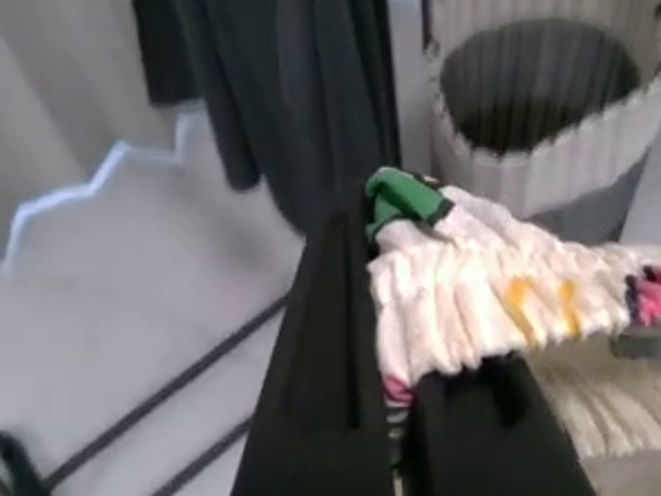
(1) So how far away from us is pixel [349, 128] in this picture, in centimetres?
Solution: 83.9
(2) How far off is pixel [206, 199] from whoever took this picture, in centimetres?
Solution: 146.1
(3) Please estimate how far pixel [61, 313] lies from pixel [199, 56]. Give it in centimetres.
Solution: 70.3
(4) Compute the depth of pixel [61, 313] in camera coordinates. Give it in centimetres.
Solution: 132.1
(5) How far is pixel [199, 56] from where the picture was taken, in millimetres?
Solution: 809
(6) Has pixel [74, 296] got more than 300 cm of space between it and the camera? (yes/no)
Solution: No
